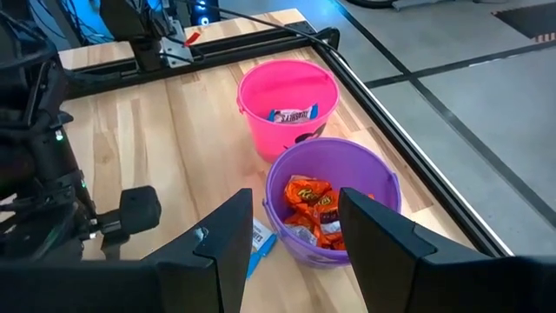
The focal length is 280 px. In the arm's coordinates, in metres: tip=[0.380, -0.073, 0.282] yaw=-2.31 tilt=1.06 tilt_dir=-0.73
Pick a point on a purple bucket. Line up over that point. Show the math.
Purple bucket: at (333, 160)
Where the gripper would land: below the image
Offset right in the image ≈ 0.060 m
Offset up in the image ≈ 0.181 m
Image right, in the arm's axes = (cos(yaw), sin(yaw)) = (cos(-2.31), sin(-2.31)) = (-0.674, -0.739)
Image up, in the arm's axes = (-sin(yaw), cos(yaw)) = (0.739, -0.674)
Move = offset right · image right + offset up · image up = 0.060 · (-0.674, -0.739) + 0.181 · (0.739, -0.674) = (0.093, -0.166) m
Target = tip + move = (0.380, -0.073) + (0.093, -0.166) = (0.473, -0.239) m
Distance to move = √(0.093² + (-0.166)²) = 0.190 m
Already lined up (within 0.02 m)? 0.190 ≥ 0.02, so no
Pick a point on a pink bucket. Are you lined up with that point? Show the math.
Pink bucket: at (287, 83)
Where the gripper would land: below the image
Offset right in the image ≈ 0.005 m
Offset up in the image ≈ 0.347 m
Image right, in the arm's axes = (cos(yaw), sin(yaw)) = (cos(-2.31), sin(-2.31)) = (-0.674, -0.739)
Image up, in the arm's axes = (-sin(yaw), cos(yaw)) = (0.739, -0.674)
Move = offset right · image right + offset up · image up = 0.005 · (-0.674, -0.739) + 0.347 · (0.739, -0.674) = (0.253, -0.238) m
Target = tip + move = (0.380, -0.073) + (0.253, -0.238) = (0.633, -0.311) m
Distance to move = √(0.253² + (-0.238)²) = 0.347 m
Lined up (within 0.02 m)? 0.347 ≥ 0.02, so no
